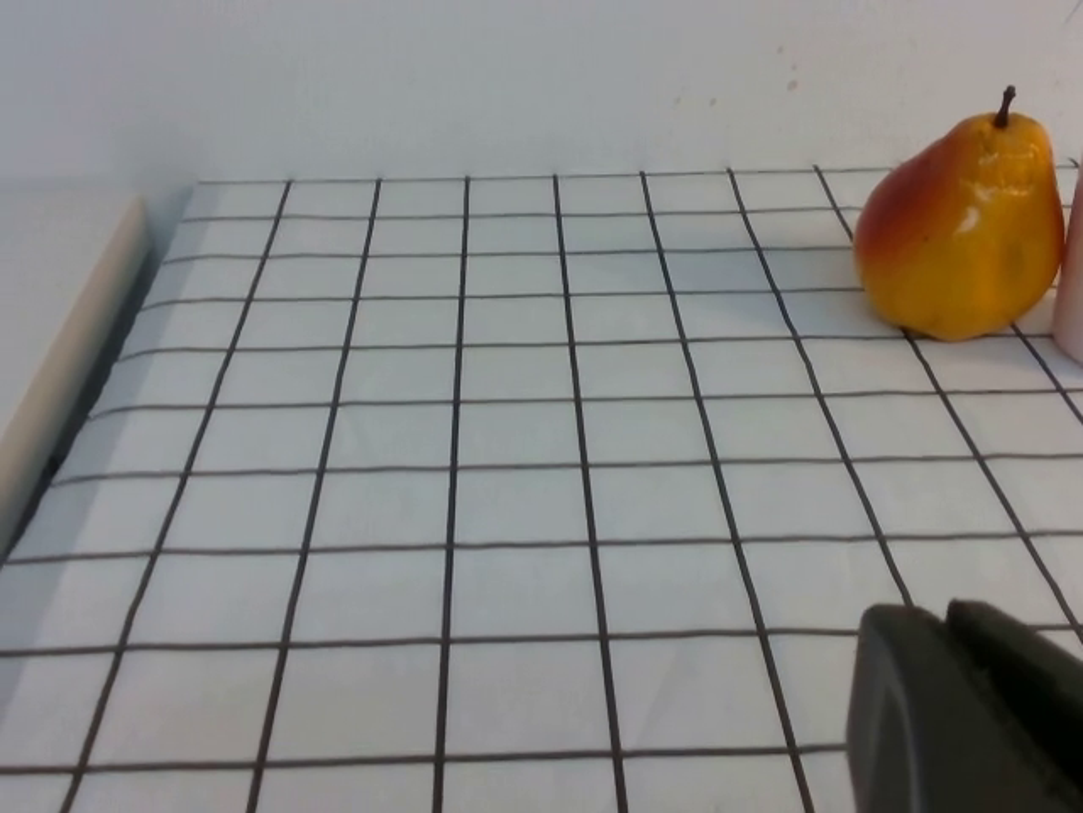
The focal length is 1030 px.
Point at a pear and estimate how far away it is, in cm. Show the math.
Pixel: (962, 234)
Edges: (915, 158), (1027, 312)
Apparent size = √((1027 − 915)² + (312 − 158)²) = 190 px
Actual size ≈ 8.1 cm
Depth = focal length × actual size / apparent size = 1030 × 8.1 / 190 = 43.9 cm
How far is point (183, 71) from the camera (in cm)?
56.2
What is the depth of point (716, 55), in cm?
57.4
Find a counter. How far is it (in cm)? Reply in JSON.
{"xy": [459, 508], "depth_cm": 37.6}
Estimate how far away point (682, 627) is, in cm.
33.3
